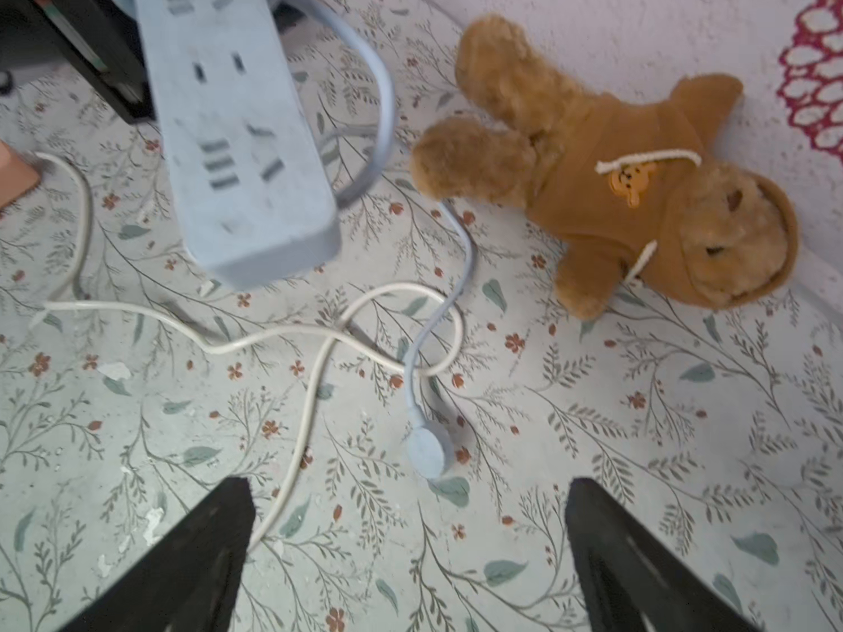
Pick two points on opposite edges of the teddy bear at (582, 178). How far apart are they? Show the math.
Physical size ~ 29.4 cm
Endpoints: (421, 137), (797, 234)
Size in pixels = sqrt((797 - 421)**2 + (234 - 137)**2) = 388 px
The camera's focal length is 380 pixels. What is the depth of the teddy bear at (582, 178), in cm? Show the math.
Distance from the camera = focal length * physical size / size in pixels = 380 * 29.4 / 388 = 28.8 cm
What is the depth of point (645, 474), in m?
0.300
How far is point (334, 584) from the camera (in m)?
0.278
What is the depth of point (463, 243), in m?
0.382
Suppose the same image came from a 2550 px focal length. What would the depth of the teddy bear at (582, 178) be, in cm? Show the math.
Distance from the camera = focal length * physical size / size in pixels = 2550 * 29.4 / 388 = 193.2 cm
